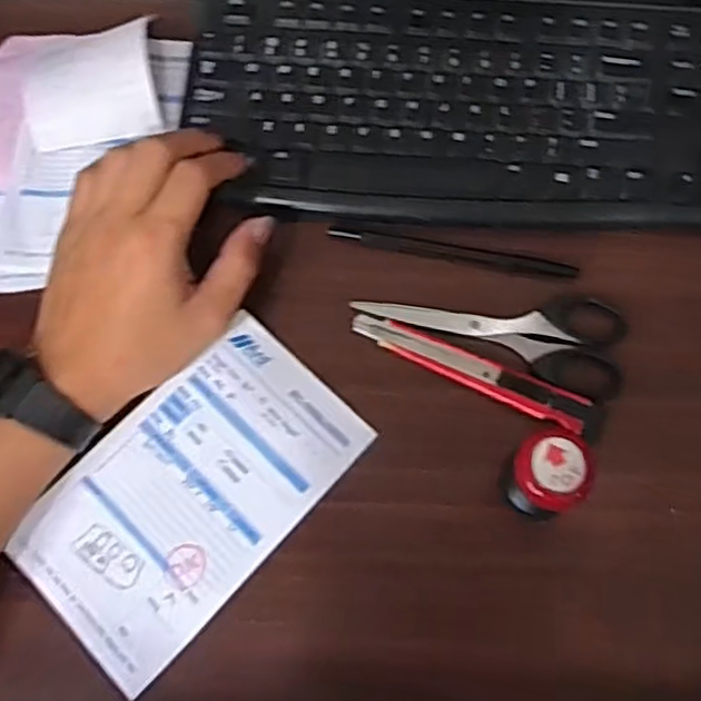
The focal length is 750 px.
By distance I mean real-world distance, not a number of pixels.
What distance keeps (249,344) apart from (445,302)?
0.369ft

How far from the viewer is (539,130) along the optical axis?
42.7cm

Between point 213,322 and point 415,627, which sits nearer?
point 213,322

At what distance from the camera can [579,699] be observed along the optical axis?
17.61 inches

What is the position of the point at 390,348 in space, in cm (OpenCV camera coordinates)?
(2.4, -0.4, 42.1)

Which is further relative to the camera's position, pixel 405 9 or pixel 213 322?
pixel 405 9

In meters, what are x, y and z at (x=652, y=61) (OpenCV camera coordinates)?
(0.189, -0.181, 0.426)

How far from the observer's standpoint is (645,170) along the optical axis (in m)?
0.415

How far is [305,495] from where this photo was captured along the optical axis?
410 millimetres

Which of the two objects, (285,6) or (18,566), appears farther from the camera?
(285,6)

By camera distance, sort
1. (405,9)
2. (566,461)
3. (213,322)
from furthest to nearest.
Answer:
(405,9) > (213,322) > (566,461)

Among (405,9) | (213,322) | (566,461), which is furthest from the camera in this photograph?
(405,9)

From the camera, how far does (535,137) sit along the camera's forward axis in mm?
426

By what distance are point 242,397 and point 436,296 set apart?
0.121 meters

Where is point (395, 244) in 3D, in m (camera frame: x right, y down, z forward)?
(0.028, -0.065, 0.434)

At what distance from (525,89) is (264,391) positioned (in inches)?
9.29

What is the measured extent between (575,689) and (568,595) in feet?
0.199

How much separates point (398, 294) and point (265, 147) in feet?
0.388

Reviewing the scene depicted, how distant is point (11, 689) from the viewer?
415 millimetres

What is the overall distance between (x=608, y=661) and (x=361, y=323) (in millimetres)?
237

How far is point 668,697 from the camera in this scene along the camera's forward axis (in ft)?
1.403

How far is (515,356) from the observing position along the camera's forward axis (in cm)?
41.2

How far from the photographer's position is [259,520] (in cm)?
40.8
